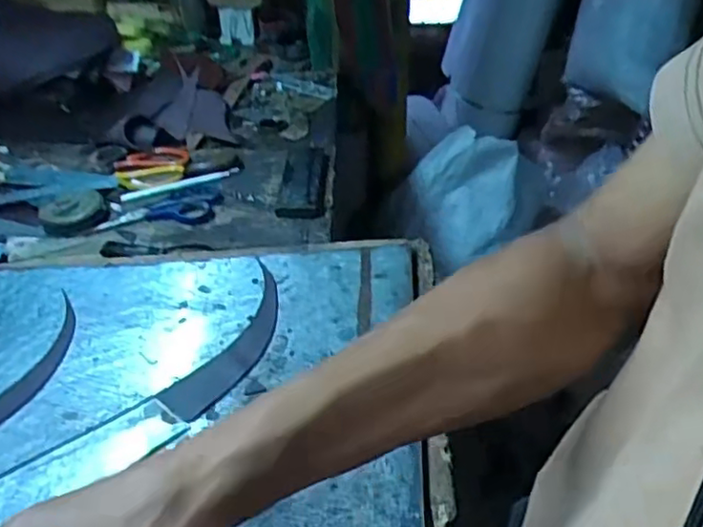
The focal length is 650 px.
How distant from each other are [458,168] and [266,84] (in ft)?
1.451

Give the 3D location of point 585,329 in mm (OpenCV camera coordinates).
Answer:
(122, 35, 341)

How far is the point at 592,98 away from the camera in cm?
186.9

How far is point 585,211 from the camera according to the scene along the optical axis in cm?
33.6

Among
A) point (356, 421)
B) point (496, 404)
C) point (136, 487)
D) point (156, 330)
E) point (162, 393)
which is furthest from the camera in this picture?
point (156, 330)

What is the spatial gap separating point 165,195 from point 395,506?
20.74 inches

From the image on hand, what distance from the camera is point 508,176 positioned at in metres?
1.327

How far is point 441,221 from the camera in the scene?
1363mm

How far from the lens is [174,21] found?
1238 mm

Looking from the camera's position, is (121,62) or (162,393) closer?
(162,393)

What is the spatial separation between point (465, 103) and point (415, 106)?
0.215 meters

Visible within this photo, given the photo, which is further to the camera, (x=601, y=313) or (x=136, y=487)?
(x=601, y=313)

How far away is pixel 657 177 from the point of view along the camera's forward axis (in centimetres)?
29.4

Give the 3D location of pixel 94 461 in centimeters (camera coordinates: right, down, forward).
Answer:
(-20.7, 15.9, 52.3)

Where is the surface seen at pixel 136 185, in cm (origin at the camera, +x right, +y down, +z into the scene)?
(-28.6, -10.3, 86.4)

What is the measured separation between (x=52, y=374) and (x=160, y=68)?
668 millimetres

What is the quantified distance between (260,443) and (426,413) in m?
0.088

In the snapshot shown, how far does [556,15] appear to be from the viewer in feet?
7.643

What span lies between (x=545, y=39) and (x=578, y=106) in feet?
1.986

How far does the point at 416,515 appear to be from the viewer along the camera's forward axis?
0.469m

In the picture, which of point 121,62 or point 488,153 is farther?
point 488,153

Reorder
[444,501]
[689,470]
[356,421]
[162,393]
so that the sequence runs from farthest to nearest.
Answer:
[162,393] > [444,501] > [356,421] > [689,470]

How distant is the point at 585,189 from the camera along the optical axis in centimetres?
173.7
